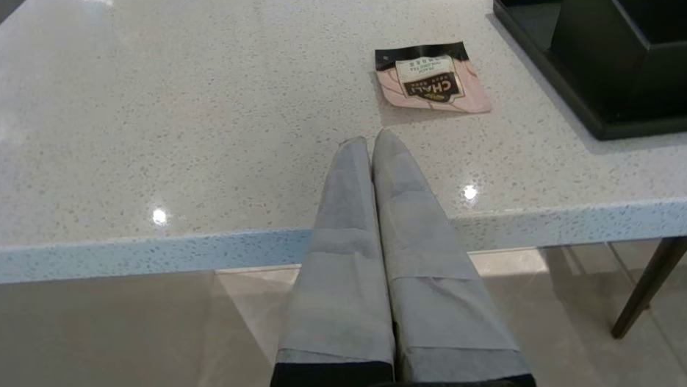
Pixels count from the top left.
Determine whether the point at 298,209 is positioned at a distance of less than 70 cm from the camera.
yes
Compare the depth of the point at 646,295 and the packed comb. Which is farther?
packed comb not found
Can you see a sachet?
yes
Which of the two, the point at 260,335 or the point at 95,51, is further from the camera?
the point at 260,335
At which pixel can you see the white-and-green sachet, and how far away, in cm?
white-and-green sachet not found
